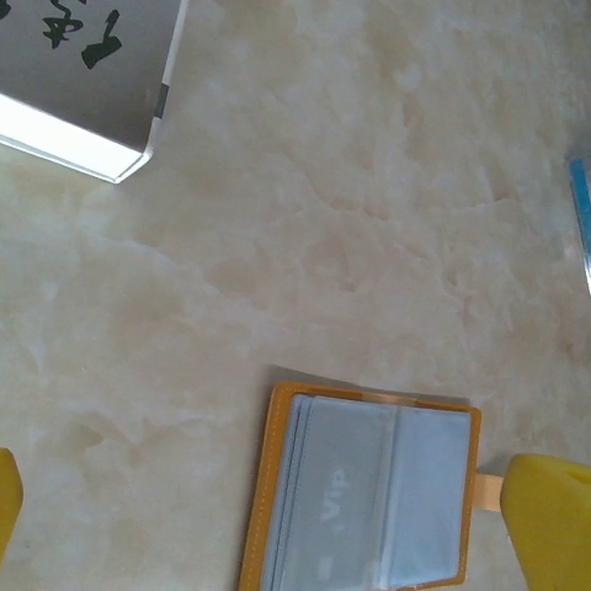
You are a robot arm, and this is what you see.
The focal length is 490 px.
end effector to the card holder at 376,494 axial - 11cm
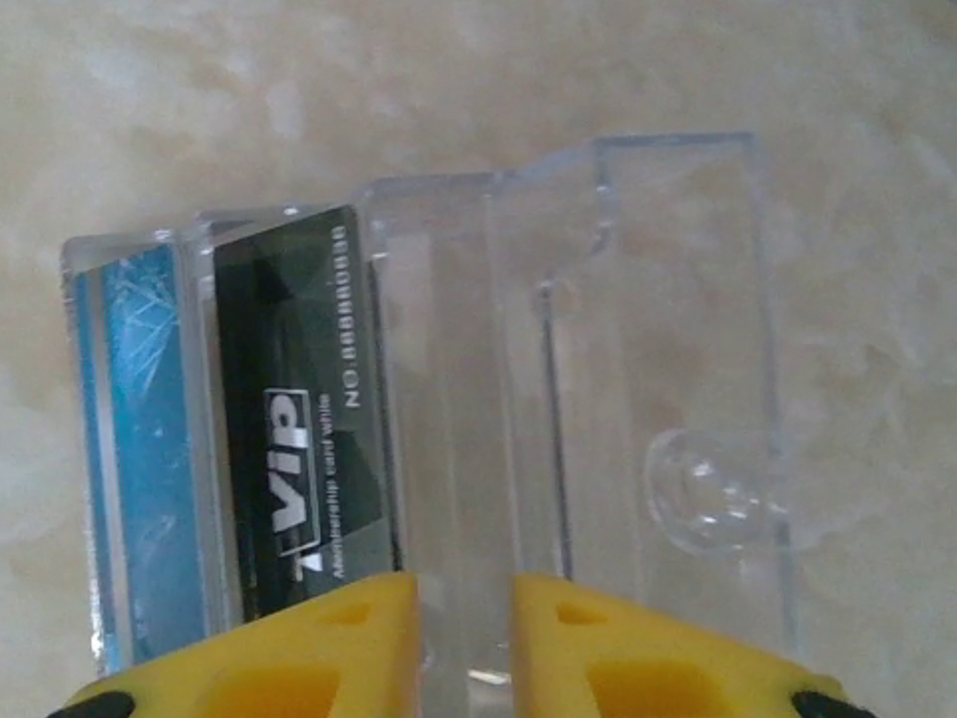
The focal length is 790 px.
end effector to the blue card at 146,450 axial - 5cm
